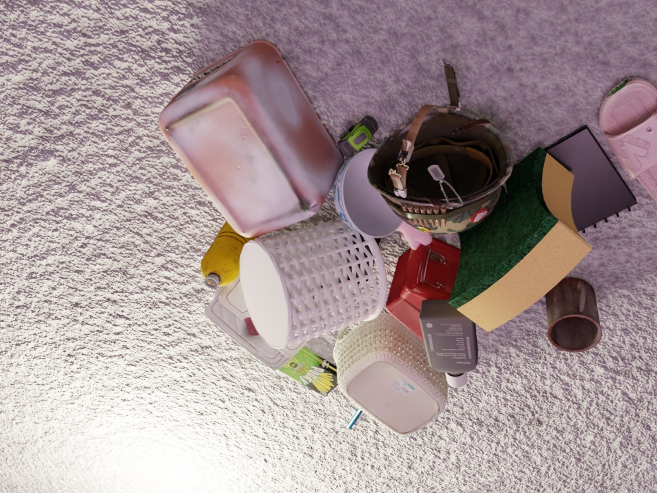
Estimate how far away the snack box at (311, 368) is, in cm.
139.5
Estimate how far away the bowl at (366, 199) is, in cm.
103.9
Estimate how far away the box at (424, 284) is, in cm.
111.0
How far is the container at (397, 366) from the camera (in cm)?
127.0
